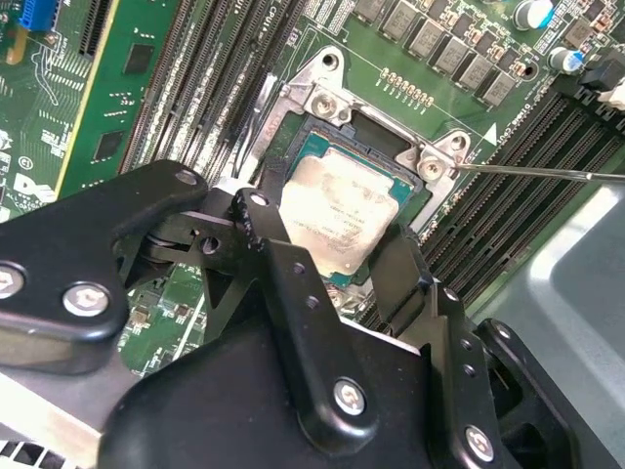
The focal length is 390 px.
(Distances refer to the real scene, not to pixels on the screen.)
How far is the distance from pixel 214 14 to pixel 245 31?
11 millimetres

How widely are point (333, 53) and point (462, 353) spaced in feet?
0.327

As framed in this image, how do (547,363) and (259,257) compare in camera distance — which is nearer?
(259,257)

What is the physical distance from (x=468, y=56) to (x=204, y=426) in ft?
0.432

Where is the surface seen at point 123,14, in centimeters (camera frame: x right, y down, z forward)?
(-4.8, -5.6, 9.7)

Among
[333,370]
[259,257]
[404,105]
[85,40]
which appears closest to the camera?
[333,370]

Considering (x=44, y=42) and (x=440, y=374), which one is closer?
(x=440, y=374)

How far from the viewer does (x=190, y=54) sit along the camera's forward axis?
0.416ft

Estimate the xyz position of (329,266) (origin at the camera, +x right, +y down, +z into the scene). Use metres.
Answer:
(0.008, 0.014, 0.158)

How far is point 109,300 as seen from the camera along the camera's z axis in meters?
0.061

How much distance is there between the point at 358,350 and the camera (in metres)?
0.082

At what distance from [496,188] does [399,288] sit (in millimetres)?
63

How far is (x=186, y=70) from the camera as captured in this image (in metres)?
0.129

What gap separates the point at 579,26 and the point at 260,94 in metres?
0.107

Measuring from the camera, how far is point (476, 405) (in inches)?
2.94

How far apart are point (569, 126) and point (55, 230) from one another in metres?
0.161

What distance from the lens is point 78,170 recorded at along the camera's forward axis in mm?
118

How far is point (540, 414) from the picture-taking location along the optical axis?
0.295 feet

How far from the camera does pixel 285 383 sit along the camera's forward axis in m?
0.066

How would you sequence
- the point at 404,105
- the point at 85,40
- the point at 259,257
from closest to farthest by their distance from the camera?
1. the point at 259,257
2. the point at 85,40
3. the point at 404,105

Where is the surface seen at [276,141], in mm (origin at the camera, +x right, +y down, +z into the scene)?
(-12, -33, 142)

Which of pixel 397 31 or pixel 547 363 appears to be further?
pixel 547 363

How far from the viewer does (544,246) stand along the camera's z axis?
6.57 inches
